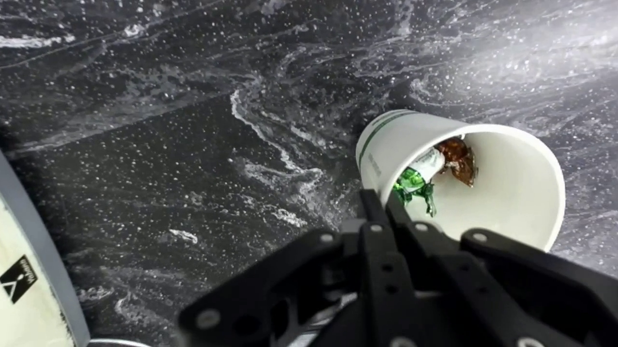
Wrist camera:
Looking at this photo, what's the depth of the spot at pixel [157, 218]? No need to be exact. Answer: about 28cm
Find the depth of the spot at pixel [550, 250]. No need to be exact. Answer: about 32cm
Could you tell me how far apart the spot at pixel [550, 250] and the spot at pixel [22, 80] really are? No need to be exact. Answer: about 43cm
